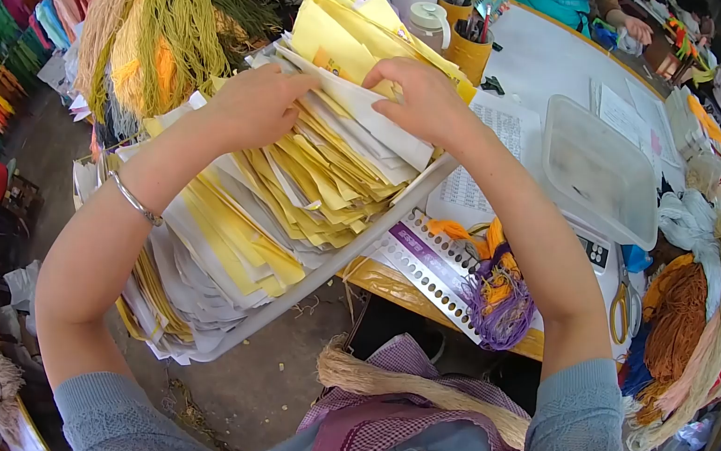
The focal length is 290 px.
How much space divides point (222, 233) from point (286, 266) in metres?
0.081

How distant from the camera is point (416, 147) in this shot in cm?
32.7

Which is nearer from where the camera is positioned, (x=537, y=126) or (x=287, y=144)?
(x=287, y=144)

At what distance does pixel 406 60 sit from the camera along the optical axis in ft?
0.924

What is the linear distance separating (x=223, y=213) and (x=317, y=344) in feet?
2.630

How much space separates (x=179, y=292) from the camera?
0.254 meters

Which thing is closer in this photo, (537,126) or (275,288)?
(275,288)

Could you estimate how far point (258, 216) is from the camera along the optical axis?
306mm

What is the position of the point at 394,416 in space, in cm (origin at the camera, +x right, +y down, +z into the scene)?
(4.5, 23.5, 29.8)

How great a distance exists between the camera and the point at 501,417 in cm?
41.7

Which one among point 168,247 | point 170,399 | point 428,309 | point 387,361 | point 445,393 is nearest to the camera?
point 168,247

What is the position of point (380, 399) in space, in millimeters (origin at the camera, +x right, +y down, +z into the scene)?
(39, 308, 446)

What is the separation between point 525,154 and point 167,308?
1.929 feet

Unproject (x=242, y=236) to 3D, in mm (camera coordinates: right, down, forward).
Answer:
(-125, 13, 290)

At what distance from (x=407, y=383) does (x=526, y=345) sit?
8.45 inches

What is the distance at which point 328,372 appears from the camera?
19.85 inches

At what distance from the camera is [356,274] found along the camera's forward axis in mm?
411

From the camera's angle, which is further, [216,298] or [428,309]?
[428,309]

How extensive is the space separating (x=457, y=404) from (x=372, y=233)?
1.239ft

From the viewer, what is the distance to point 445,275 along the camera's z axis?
402 millimetres

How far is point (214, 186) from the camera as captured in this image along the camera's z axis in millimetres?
298

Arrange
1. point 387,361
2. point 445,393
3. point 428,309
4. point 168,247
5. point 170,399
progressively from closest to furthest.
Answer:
point 168,247 → point 428,309 → point 445,393 → point 387,361 → point 170,399

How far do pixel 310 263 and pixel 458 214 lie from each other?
0.252 meters
